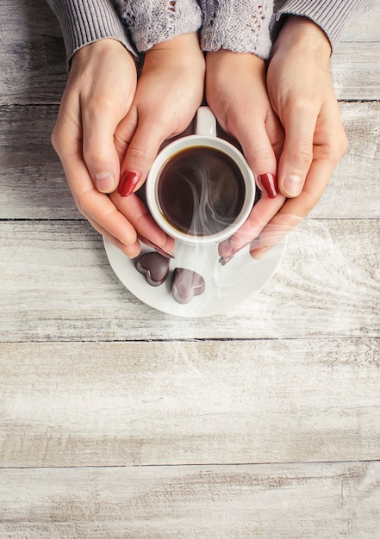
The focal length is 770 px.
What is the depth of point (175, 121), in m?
0.585
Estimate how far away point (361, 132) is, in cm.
68.5
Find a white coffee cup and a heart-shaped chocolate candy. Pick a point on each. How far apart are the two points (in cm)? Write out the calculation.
White coffee cup: pixel (201, 186), depth ≈ 58.6 cm
Heart-shaped chocolate candy: pixel (186, 285), depth ≈ 61.3 cm
Offset in the image plane ≈ 7.7 cm
Depth offset = 61.3 - 58.6 = 2.7 cm
Distance = √(offset in the image plane² + depth offset²) = √(7.7² + 2.7²) = 8.2 cm
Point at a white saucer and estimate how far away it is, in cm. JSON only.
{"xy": [212, 271], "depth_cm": 62.1}
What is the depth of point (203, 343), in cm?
66.3
